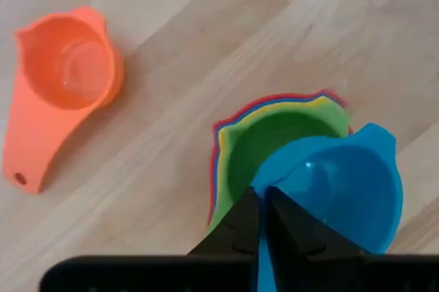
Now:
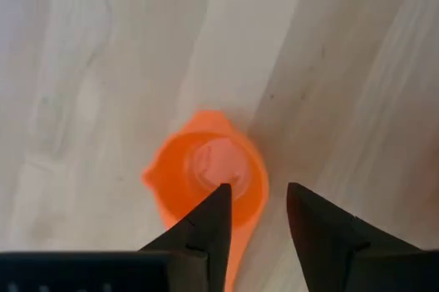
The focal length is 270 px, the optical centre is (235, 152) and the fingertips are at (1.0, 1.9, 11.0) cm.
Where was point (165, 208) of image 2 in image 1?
[26, 74]
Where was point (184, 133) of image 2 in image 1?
[69, 14]
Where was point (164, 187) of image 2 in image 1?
[33, 55]
